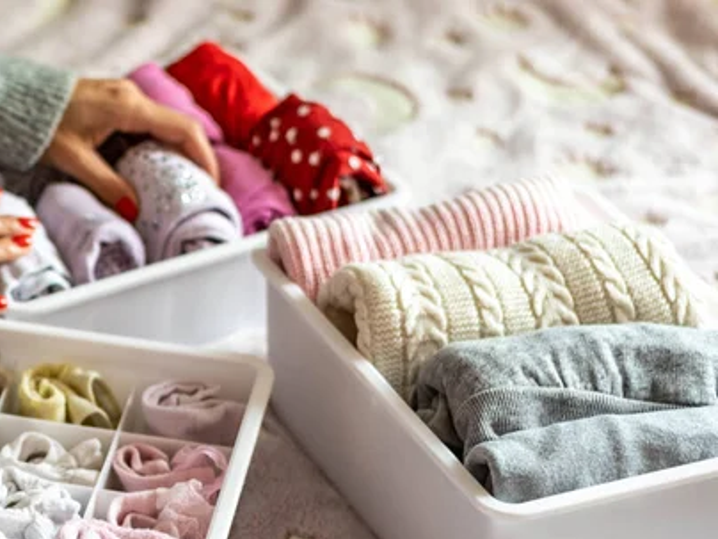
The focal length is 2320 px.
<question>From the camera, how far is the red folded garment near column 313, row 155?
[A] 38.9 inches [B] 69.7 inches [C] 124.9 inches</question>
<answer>[B]</answer>
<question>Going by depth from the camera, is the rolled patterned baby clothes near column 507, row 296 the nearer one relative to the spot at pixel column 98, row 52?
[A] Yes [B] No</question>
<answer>[A]</answer>
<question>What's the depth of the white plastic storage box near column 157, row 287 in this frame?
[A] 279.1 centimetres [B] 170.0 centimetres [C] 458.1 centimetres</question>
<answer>[B]</answer>
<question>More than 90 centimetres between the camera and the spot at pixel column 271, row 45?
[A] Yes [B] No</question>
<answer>[A]</answer>
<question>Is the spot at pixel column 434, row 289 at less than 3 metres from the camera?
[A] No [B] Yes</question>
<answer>[B]</answer>
